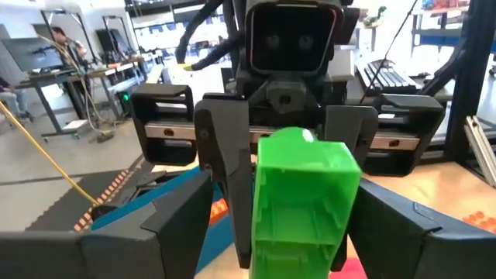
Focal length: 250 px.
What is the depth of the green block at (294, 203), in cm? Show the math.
Actual span ≈ 3.1 cm
Edge pixels: (254, 201), (350, 208)
Span in pixels = √((350 - 254)² + (208 - 201)²) = 96 px
Distance = focal length · actual span / span in pixels = 250 · 3.1 / 96 = 8.1 cm
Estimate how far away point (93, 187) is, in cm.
237.9
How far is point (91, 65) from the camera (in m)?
4.134
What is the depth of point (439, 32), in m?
3.563
